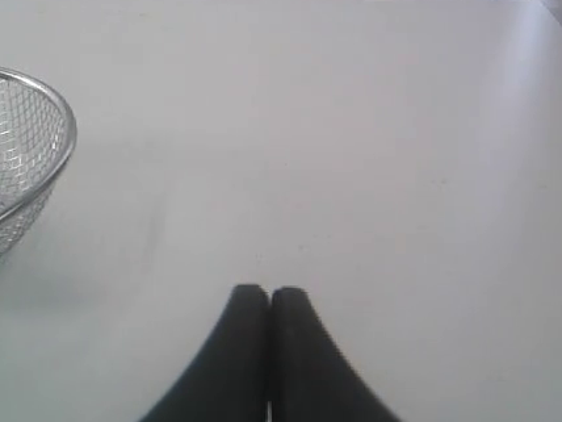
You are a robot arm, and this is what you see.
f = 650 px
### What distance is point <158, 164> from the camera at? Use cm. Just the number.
44.0

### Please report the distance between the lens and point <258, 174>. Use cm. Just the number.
43.4

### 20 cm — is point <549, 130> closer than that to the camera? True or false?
false

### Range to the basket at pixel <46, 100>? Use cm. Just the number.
38.1

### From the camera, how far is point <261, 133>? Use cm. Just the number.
47.4

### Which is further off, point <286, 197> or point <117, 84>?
point <117, 84>

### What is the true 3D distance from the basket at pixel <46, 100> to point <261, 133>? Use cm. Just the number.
15.7

